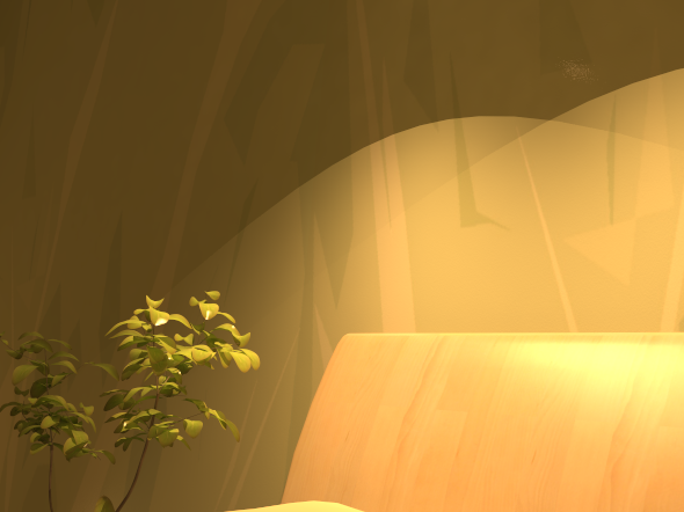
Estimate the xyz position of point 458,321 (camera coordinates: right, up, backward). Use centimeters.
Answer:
(24, -13, -213)

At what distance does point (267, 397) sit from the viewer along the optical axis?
254cm

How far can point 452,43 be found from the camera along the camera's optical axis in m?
2.27

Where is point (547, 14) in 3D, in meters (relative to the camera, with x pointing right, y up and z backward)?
(0.42, 0.49, -2.08)

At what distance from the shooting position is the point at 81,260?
3394mm

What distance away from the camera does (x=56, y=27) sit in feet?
12.8

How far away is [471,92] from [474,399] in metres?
0.68

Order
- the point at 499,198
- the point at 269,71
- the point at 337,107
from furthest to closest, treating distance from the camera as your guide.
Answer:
the point at 269,71, the point at 337,107, the point at 499,198

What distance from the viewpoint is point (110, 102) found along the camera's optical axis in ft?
11.3

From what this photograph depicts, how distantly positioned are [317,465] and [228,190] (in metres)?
0.96

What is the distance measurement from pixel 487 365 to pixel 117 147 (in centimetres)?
182

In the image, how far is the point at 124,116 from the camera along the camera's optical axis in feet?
11.0

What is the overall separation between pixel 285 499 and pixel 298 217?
0.73 m

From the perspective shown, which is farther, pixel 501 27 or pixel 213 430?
pixel 213 430

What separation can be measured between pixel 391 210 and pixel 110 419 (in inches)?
30.1

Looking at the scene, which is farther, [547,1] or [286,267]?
[286,267]

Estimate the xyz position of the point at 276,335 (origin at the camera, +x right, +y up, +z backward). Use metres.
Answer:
(-0.16, -0.20, -2.56)

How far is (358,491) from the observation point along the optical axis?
2.00 meters

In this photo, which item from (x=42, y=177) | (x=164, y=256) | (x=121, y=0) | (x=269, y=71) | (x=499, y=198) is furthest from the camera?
(x=42, y=177)

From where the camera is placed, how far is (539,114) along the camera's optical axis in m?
2.06

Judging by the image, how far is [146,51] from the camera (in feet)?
10.9

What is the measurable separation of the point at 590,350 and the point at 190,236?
4.68 feet

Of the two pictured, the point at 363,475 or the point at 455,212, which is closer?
the point at 363,475
